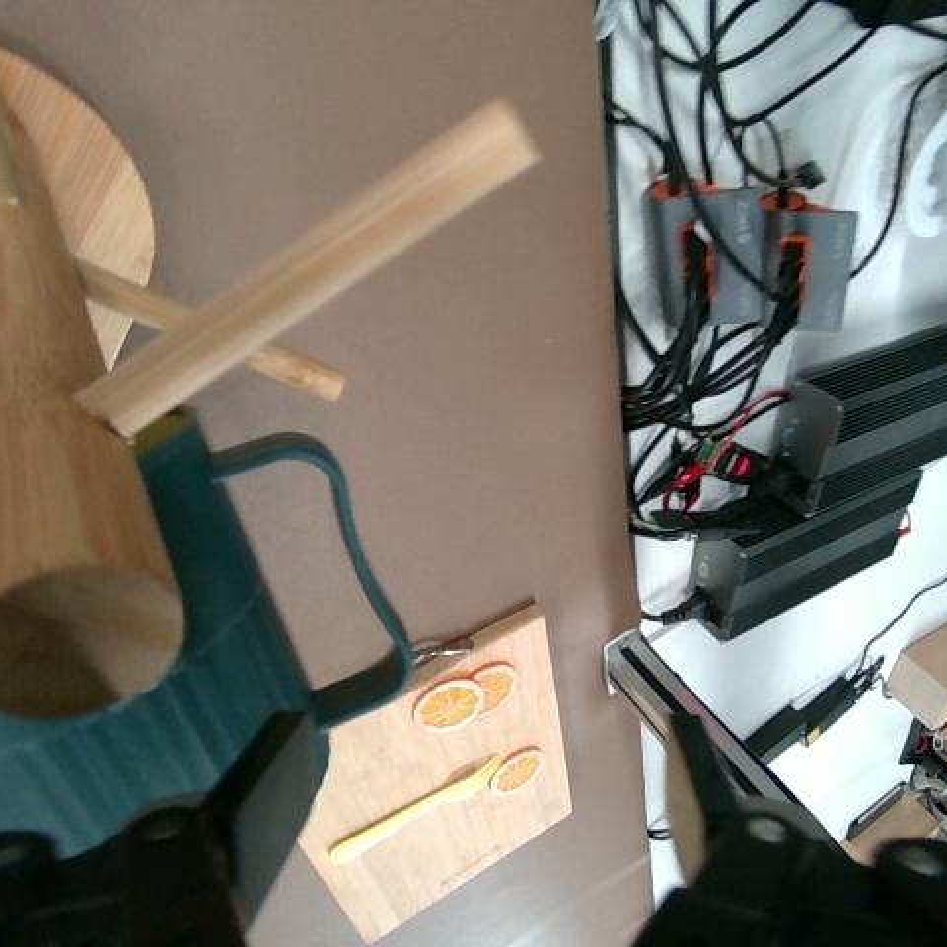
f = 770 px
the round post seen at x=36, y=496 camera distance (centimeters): 9.3
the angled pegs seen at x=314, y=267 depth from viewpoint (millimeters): 106
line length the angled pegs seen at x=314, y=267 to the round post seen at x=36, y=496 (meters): 0.046
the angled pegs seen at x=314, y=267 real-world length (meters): 0.076
